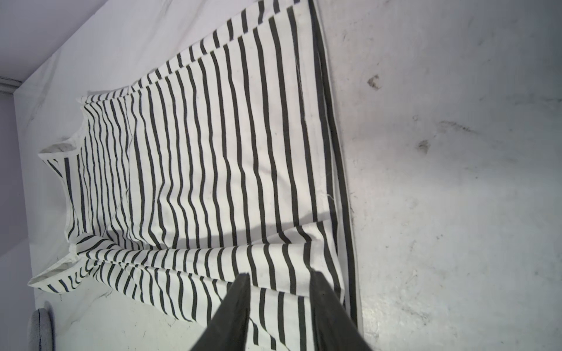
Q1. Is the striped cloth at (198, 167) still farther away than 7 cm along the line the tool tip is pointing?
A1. yep

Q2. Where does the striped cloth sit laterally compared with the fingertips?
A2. Around 9.1 cm to the left.

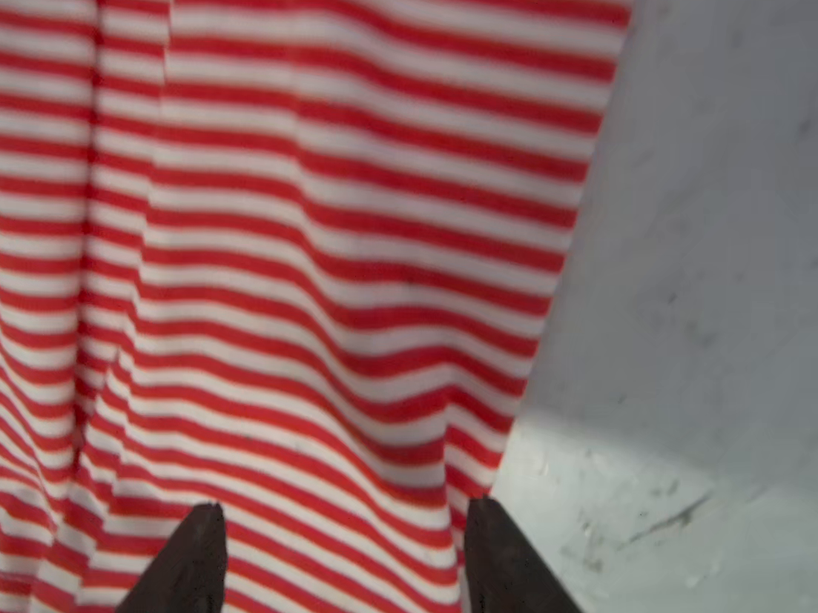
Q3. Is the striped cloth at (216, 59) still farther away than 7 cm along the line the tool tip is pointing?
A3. nope

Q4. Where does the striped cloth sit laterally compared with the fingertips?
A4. Around 2.5 cm to the left.

